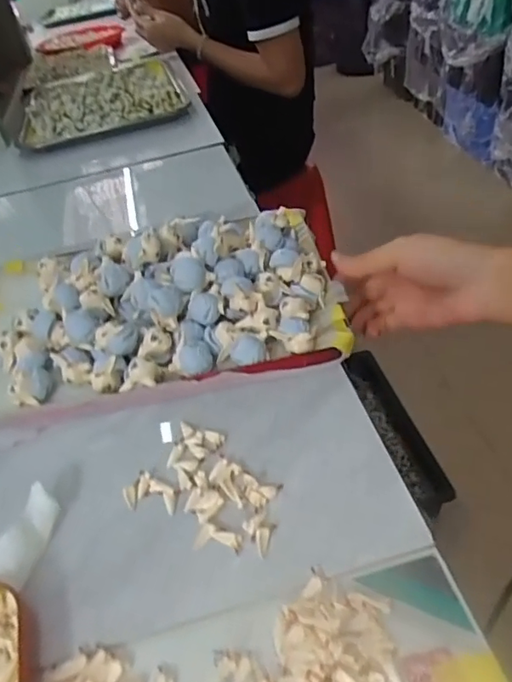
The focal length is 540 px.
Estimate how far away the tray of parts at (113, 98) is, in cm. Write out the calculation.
Edges: (17, 137), (187, 95)
Physical size: about 29.2 cm
Size in pixels = sqrt((187 - 17)^2 + (137 - 95)^2) = 175 px
Distance from the camera = focal length * physical size / size in pixels = 540 * 29.2 / 175 = 90.1 cm
